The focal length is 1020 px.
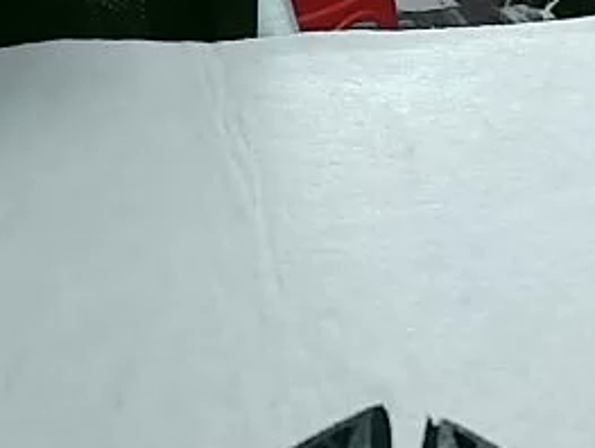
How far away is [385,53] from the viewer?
454mm

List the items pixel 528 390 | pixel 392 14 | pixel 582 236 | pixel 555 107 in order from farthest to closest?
pixel 392 14
pixel 555 107
pixel 582 236
pixel 528 390

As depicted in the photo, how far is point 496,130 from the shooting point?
0.402m

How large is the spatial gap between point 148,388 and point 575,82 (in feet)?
0.777

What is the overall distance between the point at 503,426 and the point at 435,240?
0.285 feet

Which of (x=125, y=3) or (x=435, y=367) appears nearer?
(x=435, y=367)

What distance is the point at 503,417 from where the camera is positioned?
277mm

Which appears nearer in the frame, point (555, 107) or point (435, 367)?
point (435, 367)

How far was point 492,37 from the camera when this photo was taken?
0.465 meters

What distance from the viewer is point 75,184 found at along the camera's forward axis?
1.234ft

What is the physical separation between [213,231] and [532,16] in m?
1.707

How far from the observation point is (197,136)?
1.315 ft

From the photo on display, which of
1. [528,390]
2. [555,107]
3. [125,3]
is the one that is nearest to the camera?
[528,390]

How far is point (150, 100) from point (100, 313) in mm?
127

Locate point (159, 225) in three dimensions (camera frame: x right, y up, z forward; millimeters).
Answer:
(-46, -1, 355)

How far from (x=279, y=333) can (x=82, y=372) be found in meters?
0.056

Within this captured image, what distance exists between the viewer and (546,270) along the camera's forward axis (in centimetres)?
32.9

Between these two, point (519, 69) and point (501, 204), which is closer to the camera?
point (501, 204)

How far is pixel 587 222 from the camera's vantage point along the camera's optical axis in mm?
350

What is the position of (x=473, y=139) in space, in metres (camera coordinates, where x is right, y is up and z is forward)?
(0.068, 0.033, 0.396)

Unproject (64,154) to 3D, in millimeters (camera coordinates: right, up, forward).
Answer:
(-83, 24, 392)

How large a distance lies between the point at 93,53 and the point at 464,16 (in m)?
1.596

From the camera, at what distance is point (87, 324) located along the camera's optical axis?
1.033ft
